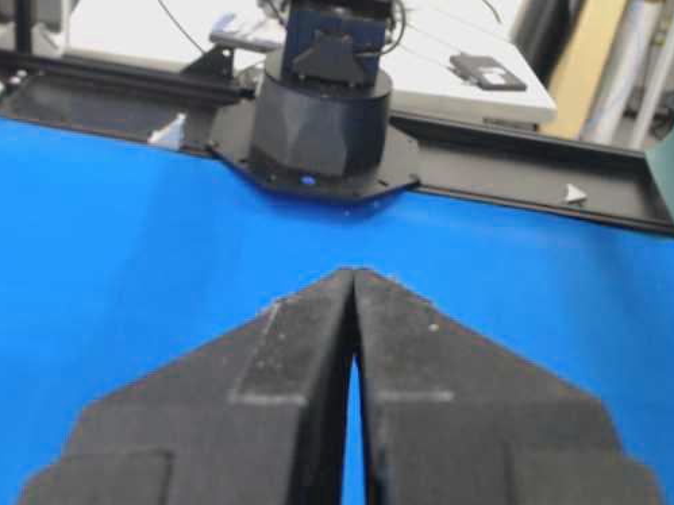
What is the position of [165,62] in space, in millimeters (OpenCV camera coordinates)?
(-204, -226, 1051)

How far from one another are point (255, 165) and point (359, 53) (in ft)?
0.434

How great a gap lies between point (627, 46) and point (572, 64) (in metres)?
0.163

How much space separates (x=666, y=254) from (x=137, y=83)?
0.547 meters

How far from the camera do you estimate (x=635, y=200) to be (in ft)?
2.893

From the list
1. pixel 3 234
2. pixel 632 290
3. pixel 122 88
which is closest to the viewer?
pixel 3 234

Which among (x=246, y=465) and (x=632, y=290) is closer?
(x=246, y=465)

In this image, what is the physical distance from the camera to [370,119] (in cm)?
77.1

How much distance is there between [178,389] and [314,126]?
0.677 meters

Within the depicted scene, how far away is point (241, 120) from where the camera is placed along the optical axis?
32.87 inches

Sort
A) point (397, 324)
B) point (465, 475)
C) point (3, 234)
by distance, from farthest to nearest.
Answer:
point (3, 234) → point (397, 324) → point (465, 475)

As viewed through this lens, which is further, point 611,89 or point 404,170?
point 611,89

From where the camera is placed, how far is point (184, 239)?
68.8 centimetres

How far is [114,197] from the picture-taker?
719 mm

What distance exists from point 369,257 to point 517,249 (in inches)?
5.59

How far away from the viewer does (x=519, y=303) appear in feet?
2.284

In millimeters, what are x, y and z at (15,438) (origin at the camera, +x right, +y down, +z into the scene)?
(-179, 104, 493)

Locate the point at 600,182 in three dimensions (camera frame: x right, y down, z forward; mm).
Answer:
(272, -72, 902)

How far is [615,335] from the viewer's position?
2.239 feet

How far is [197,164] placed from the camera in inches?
31.06

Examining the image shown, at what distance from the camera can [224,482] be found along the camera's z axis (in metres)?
0.078

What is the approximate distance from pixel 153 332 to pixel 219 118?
30.2cm

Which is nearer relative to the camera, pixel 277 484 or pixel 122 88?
pixel 277 484
